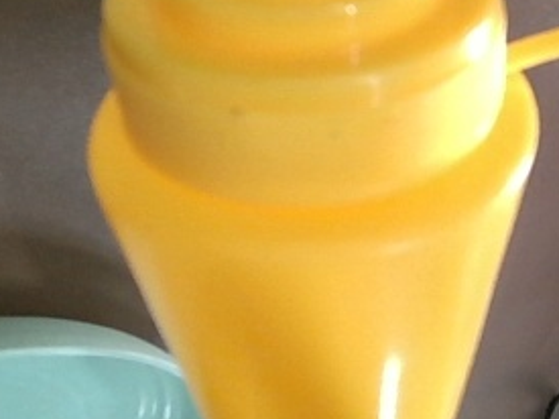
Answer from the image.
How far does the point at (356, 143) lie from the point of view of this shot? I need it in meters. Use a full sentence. Looking through the camera, the point at (356, 143) is about 0.065 meters away.
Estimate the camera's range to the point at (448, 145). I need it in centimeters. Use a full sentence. The distance between the lens and the point at (448, 145) is 6.8 centimeters.
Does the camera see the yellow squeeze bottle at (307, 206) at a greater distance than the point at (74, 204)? No.
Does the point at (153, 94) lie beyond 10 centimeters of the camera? No.
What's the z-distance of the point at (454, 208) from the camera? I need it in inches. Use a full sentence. The point at (454, 208) sits 2.7 inches from the camera.
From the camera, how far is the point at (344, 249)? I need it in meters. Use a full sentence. The camera is separated from the point at (344, 249) by 0.068 meters.
